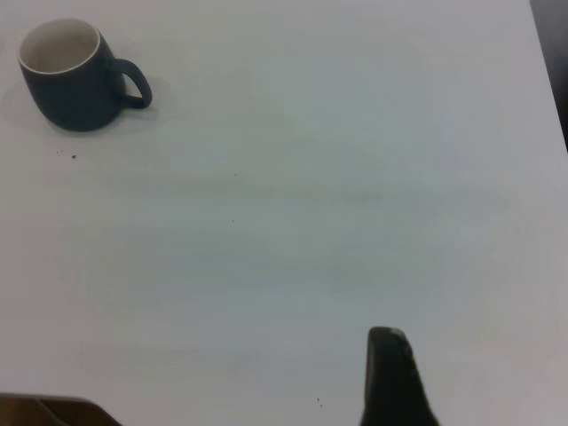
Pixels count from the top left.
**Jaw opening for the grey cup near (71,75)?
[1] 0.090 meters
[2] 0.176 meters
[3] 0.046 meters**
1

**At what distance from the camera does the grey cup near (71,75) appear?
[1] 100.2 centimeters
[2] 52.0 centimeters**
2

